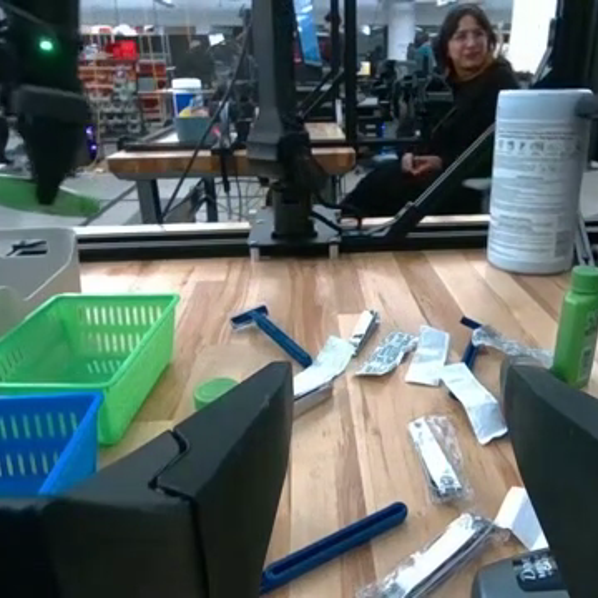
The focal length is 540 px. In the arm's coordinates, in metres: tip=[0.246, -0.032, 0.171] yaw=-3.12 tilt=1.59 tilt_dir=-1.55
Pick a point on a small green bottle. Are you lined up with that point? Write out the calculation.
Small green bottle: pixel (582, 301)
Where the gripper would land if lowered straight down: below the picture
Error right in the picture ~ 0.158 m
Error up in the picture ~ 0.281 m
Picture right, in the arm's axes = (cos(yaw), sin(yaw)) = (cos(-3.12), sin(-3.12)) = (-1.000, -0.022)
Picture up, in the arm's axes = (-sin(yaw), cos(yaw)) = (0.022, -1.000)
Move = error right * picture right + error up * picture up = 0.158 * (-1.000, -0.022) + 0.281 * (0.022, -1.000) = (-0.152, -0.284) m
Goal = tip + move = (0.246, -0.032) + (-0.152, -0.284) = (0.094, -0.316) m
Distance to move = sqrt((-0.152)**2 + (-0.284)**2) = 0.322 m
Lined up (within 0.02 m)? 0.322 >= 0.02, so no
